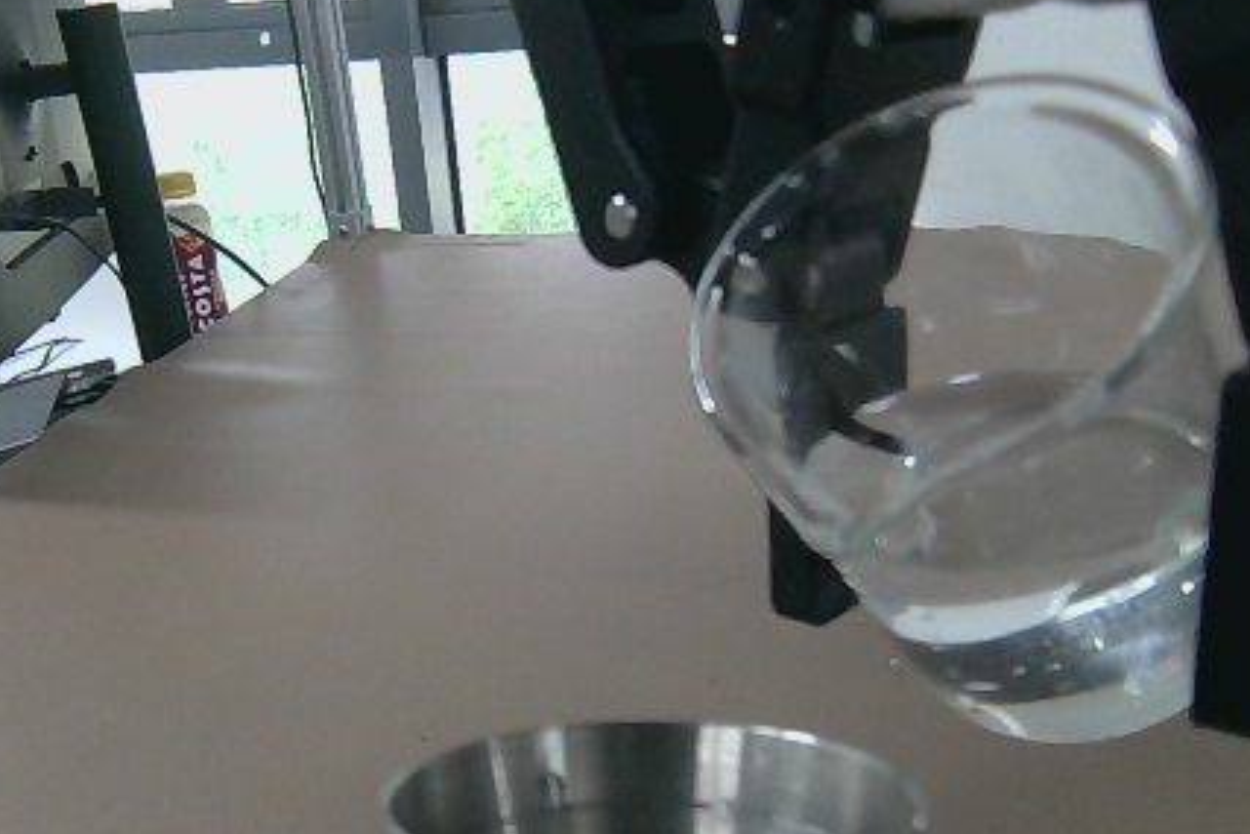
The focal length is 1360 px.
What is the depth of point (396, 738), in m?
0.509
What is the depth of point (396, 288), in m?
1.082
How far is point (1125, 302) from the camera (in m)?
0.124
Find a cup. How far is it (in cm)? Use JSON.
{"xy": [964, 320], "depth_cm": 13.1}
